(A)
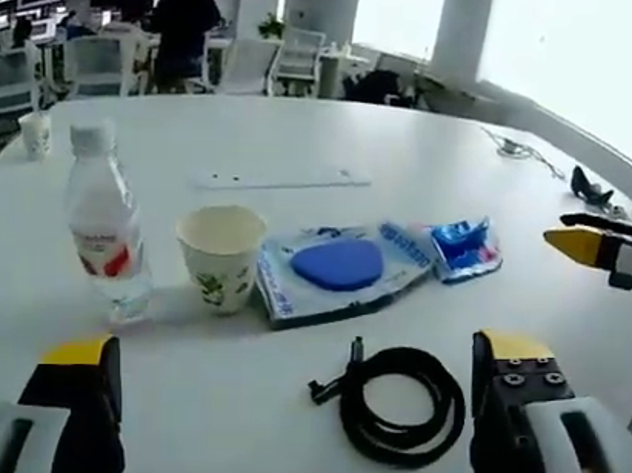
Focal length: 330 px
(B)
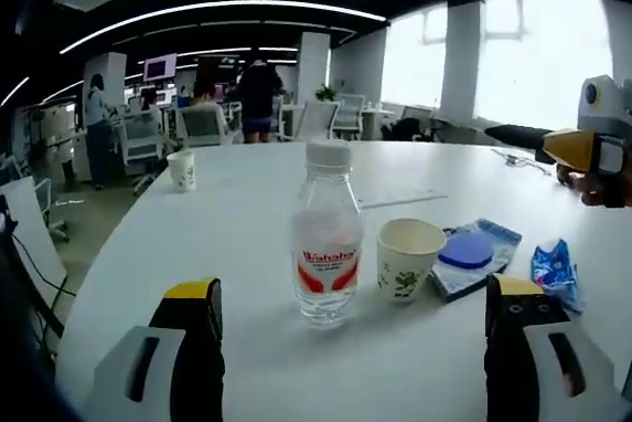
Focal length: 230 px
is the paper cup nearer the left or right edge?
left
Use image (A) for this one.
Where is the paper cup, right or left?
left
